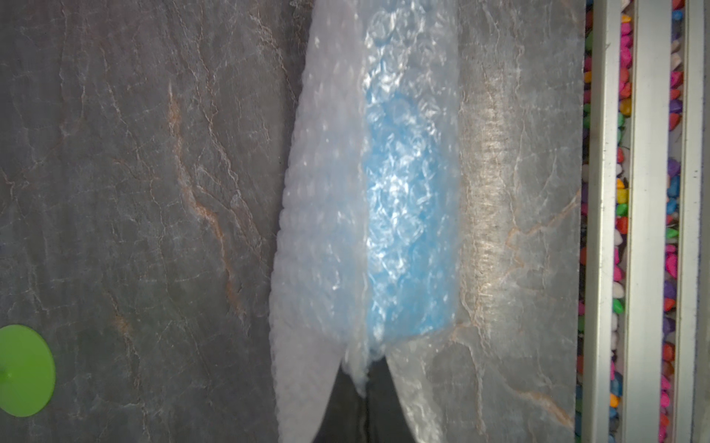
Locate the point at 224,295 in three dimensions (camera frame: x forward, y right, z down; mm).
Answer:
(192, -102, 56)

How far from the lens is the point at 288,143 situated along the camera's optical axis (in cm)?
18.4

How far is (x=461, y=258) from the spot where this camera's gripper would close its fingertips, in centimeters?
10.7

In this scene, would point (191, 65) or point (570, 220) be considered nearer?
point (570, 220)

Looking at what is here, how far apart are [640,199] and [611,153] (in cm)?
3.3

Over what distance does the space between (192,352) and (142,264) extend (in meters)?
0.077

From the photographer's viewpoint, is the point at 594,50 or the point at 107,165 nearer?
the point at 594,50

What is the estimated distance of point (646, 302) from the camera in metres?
0.162

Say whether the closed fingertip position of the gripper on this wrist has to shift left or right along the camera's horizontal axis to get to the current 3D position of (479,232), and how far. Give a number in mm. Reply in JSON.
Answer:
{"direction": "right", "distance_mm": 83}

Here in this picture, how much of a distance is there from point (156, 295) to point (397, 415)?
21.8 centimetres

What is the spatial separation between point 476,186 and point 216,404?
24.8 centimetres

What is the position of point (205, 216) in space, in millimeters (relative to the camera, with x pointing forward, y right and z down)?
(193, -118, -2)

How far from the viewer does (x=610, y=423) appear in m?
0.167

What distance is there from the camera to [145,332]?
0.200 meters

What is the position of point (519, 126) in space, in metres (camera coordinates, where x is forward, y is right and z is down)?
(0.166, 0.109, -0.058)

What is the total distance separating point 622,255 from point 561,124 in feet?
0.301

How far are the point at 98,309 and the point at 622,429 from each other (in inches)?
15.61

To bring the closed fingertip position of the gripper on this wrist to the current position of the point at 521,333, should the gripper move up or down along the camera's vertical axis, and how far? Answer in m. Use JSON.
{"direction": "down", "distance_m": 0.023}

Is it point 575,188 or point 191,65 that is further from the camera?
point 191,65

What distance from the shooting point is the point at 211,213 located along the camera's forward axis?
0.192 meters

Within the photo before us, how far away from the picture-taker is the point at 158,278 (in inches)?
7.78

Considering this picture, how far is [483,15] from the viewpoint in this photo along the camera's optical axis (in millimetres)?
168

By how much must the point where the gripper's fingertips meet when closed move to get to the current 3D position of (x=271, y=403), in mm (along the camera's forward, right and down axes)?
(93, -65, 81)

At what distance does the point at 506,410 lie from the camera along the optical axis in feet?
0.556

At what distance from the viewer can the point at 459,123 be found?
170 mm
